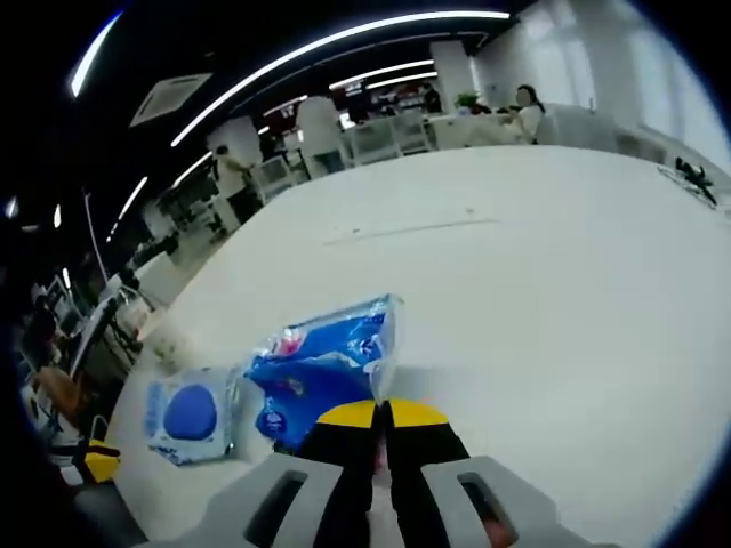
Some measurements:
Question: Now find how far the wipes pack at [189, 414] is from the point at [189, 344]. Reply in plain English.
Answer: Looks like 16.9 centimetres.

Question: Less than 20 centimetres from the camera: is that where the point at [189, 344] is? (Y/N)
Answer: N

Question: Camera-to-wipes pack at [189, 414] range? Reply in plain English.
Answer: 19.1 centimetres.

Question: From where this photo was taken, how far away is the point at [472, 186]? Reply in plain English.
Answer: The point at [472, 186] sits about 45.9 centimetres away.

Question: the depth at the point at [380, 377]? Reply in plain English.
Answer: It's 11.2 centimetres away.

